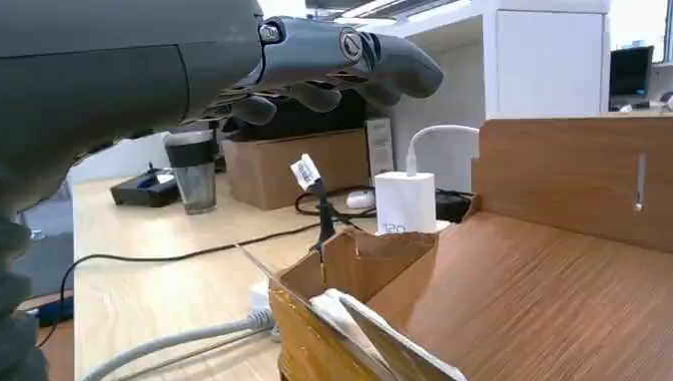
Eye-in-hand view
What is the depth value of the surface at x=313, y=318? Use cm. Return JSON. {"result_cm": 17.8}
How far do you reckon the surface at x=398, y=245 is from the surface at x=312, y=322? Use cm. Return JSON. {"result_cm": 9.6}
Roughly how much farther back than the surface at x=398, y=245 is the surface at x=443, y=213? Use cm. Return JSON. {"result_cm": 28.0}
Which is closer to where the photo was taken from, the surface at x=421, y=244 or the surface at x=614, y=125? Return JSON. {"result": "surface at x=614, y=125"}
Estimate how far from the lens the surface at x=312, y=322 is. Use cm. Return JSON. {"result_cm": 17.8}
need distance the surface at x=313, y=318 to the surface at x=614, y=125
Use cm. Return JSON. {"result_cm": 16.5}
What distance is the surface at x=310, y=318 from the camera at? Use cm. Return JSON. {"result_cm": 18.1}
